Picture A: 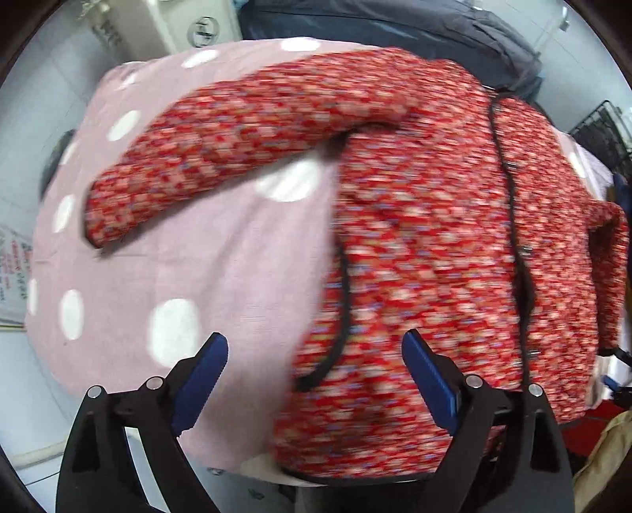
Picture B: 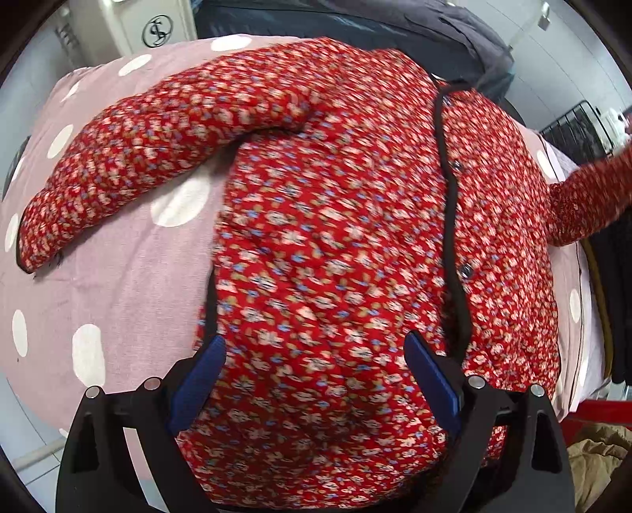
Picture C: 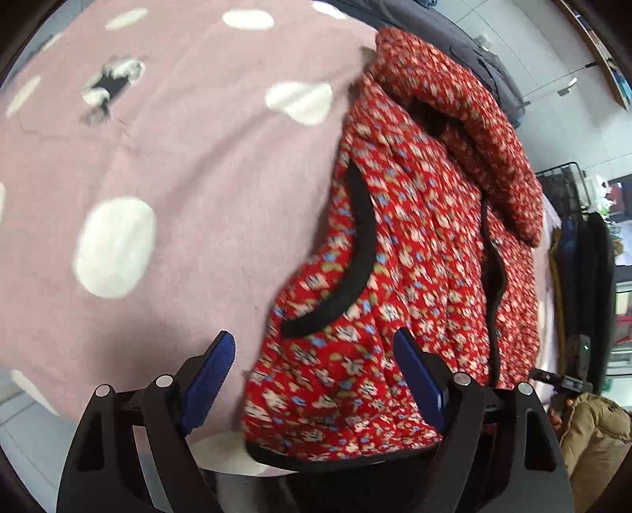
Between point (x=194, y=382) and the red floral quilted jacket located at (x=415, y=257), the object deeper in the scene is the red floral quilted jacket located at (x=415, y=257).
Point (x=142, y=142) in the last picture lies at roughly 0.149 m from the camera.
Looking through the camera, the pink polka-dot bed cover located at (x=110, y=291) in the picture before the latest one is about 0.171 m away.
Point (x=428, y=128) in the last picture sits 0.236 m from the camera.
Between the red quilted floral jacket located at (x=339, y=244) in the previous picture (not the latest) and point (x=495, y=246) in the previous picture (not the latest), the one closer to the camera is the red quilted floral jacket located at (x=339, y=244) in the previous picture (not the latest).
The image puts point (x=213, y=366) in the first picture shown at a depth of 0.092 m.
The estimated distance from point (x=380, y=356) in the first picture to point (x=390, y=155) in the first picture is 0.212 m.
